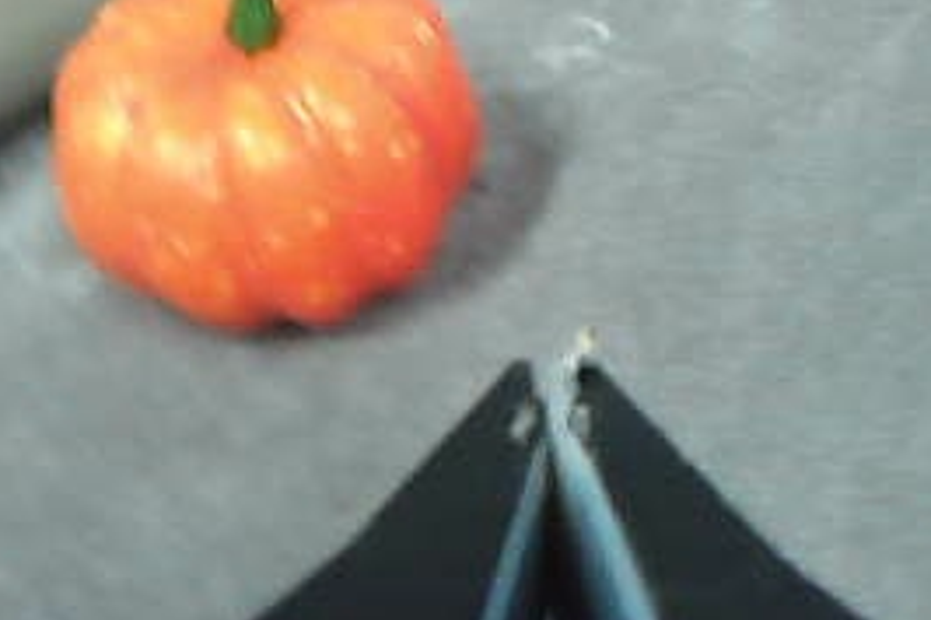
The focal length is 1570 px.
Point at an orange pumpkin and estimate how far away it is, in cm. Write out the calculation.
Position in the image: (264, 117)
Edge pixels: (68, 223), (460, 61)
Span in the image = sqrt((460 - 68)^2 + (223 - 61)^2) = 424 px
True span: about 8.1 cm
Depth = focal length * true span / span in the image = 1570 * 8.1 / 424 = 30.0 cm
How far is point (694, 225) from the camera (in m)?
0.316
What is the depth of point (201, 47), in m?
0.301
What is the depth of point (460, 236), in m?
0.326
